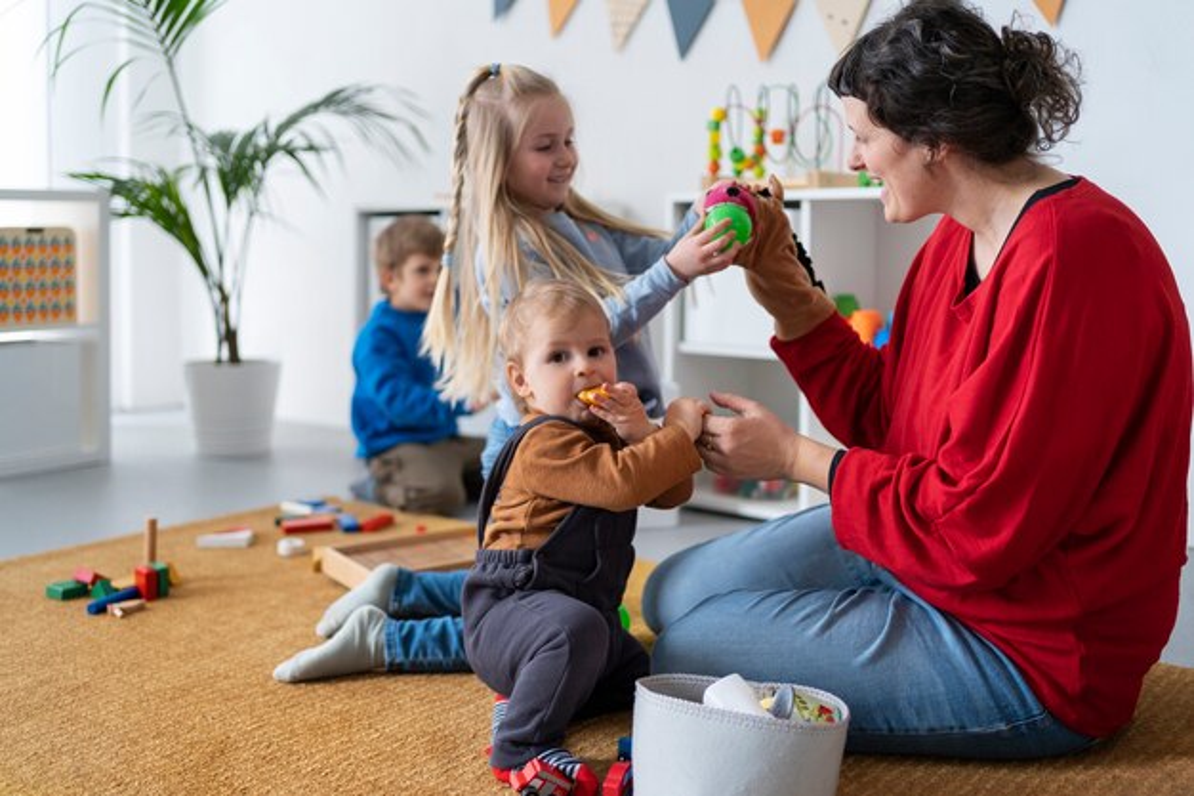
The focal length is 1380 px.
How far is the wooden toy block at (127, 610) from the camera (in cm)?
243.6
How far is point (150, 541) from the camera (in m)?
2.674
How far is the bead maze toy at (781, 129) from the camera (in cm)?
350.4
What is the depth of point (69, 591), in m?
2.531
